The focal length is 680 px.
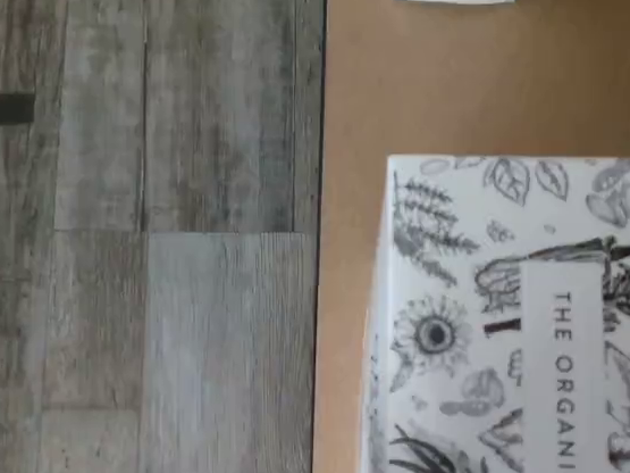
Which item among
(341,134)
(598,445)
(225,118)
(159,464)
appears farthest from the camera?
(225,118)

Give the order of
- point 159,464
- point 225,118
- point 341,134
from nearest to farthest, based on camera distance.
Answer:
point 341,134 < point 159,464 < point 225,118

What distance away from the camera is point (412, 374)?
12.3 cm

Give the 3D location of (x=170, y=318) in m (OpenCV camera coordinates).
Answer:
(-0.080, 0.046, 0.385)

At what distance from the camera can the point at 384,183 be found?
1.042 feet

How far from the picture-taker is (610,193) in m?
0.125

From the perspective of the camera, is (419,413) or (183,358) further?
(183,358)

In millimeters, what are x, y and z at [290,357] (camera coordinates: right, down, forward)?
(-14, 67, 380)

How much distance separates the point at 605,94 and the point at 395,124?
9.9 cm

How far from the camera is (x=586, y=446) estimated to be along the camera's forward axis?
11.7cm

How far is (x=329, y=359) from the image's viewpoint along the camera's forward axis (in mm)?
309

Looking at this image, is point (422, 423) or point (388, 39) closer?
point (422, 423)

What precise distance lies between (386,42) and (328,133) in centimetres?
5.2

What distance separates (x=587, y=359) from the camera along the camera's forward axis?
120mm

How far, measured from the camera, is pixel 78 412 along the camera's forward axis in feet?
1.240

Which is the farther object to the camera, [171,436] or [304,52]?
[304,52]

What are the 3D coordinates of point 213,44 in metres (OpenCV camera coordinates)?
(-0.059, -0.112, 0.407)

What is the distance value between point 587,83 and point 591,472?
246 mm

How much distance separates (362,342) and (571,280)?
190 millimetres

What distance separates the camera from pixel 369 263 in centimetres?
31.3

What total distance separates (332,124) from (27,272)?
0.639 ft

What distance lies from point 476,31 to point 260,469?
0.251 meters

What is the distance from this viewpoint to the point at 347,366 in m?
0.307
